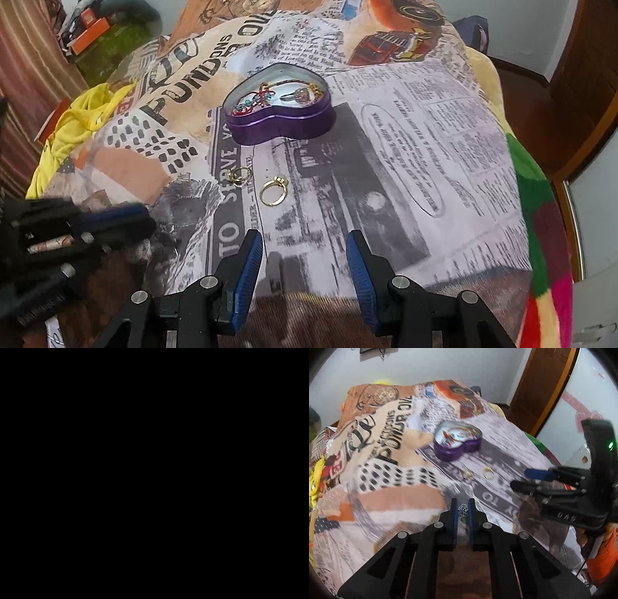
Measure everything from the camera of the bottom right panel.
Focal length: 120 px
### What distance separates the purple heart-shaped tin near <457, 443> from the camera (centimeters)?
The depth is 21.9cm.

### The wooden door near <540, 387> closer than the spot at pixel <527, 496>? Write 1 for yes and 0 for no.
0

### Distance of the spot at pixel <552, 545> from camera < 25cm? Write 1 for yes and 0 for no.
1

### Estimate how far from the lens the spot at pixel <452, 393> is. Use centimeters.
Looks like 54.7cm.

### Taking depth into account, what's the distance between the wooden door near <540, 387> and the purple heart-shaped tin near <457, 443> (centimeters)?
I get 198.8cm.

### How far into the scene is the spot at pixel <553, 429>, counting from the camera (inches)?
Estimated at 34.8in.

